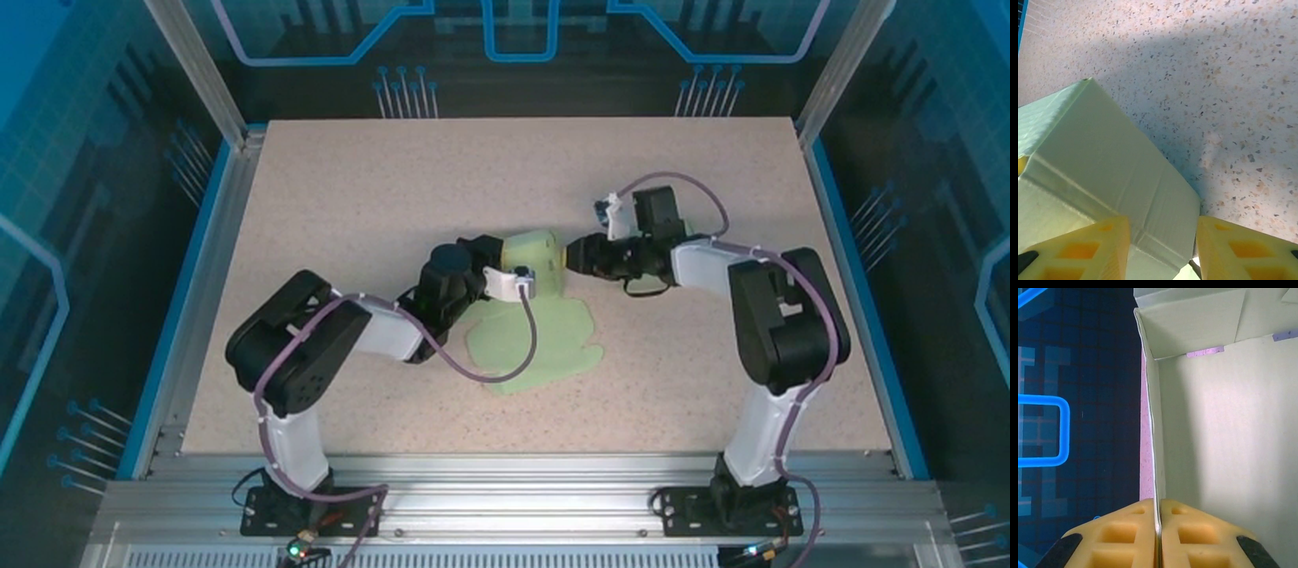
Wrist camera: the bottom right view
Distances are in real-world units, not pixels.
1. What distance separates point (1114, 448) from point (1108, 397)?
105 mm
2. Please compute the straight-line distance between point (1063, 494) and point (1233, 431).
380 mm
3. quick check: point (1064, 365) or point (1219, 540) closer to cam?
Point (1219, 540)
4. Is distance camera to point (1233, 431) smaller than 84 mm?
No
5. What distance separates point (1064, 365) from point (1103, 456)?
192 mm
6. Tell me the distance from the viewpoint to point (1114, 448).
463 mm
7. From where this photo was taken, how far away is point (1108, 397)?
460 mm
